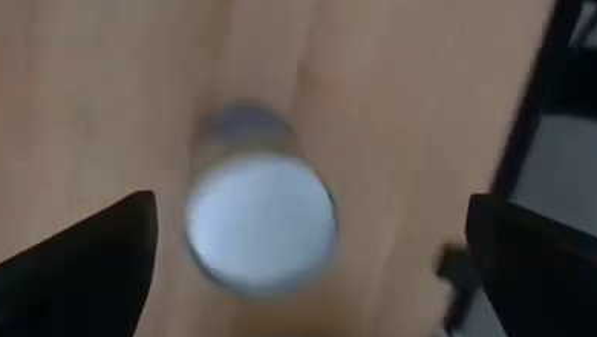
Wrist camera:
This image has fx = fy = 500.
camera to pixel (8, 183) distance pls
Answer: I'd say 0.287 m.
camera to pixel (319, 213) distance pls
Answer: I'd say 0.226 m.
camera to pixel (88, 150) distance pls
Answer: I'd say 0.291 m.
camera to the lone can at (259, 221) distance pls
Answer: I'd say 0.222 m.
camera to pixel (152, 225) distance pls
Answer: I'd say 0.102 m.
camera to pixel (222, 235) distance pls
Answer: I'd say 0.221 m.
